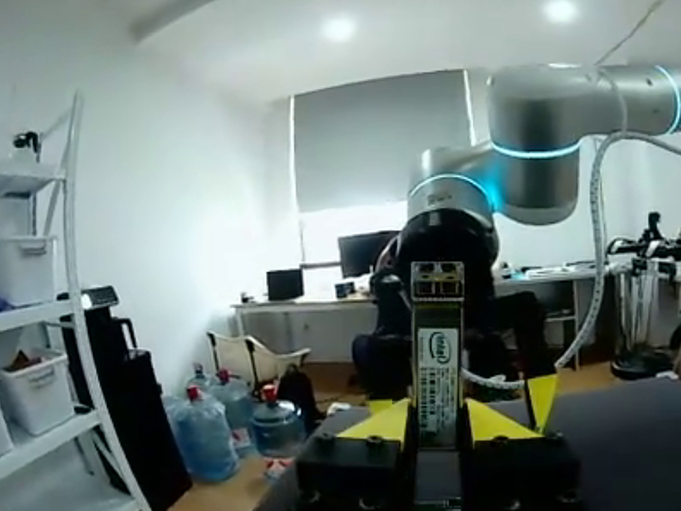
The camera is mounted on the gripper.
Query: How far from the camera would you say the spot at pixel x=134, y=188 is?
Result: Depth: 1.96 meters.
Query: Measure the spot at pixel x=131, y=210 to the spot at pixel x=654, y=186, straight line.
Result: It comes to 3.80 meters.
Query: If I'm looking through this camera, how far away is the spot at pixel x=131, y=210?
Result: I'd say 1.93 meters.
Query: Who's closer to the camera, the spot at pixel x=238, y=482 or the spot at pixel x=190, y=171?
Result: Pretty sure it's the spot at pixel x=238, y=482.
